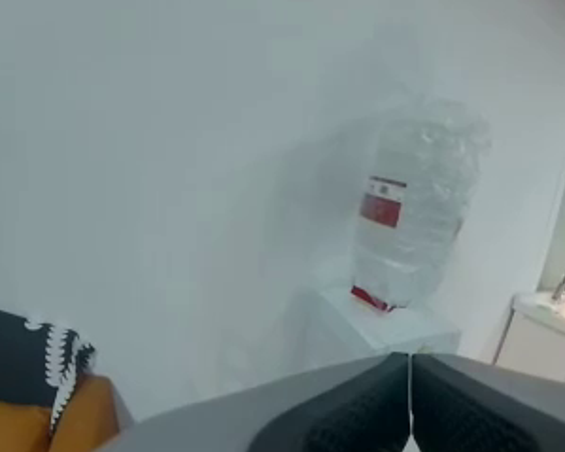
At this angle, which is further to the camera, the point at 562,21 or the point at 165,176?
the point at 562,21

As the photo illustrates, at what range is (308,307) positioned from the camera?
0.81 m

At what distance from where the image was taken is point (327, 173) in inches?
28.85

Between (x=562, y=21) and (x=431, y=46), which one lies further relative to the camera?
(x=562, y=21)

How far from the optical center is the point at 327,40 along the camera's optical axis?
25.75 inches

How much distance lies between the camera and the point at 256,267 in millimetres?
753

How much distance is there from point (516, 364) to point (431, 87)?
4.457 ft

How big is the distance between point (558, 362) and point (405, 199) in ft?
3.83

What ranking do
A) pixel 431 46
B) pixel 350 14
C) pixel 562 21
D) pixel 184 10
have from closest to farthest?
pixel 184 10 → pixel 350 14 → pixel 431 46 → pixel 562 21

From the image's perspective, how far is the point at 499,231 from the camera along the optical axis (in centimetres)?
92.6

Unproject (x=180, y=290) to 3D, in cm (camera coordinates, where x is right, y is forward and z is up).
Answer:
(-25.0, 72.9, -15.1)

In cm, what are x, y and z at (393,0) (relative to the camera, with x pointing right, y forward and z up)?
(25.8, 64.9, 65.3)

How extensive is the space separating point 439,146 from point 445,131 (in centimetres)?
4.0

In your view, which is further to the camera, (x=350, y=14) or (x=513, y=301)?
(x=513, y=301)

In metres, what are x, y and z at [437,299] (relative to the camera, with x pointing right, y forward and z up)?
(0.535, 0.904, -0.278)

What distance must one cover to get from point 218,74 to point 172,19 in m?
0.17

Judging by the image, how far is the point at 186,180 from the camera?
67.8cm

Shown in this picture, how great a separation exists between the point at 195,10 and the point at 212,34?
7.2 centimetres

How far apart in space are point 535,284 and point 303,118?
1.47 meters

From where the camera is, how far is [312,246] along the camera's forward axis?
769mm

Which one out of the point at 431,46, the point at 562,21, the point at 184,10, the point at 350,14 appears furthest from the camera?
the point at 562,21

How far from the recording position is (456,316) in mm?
951

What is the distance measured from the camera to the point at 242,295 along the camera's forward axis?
0.76 m
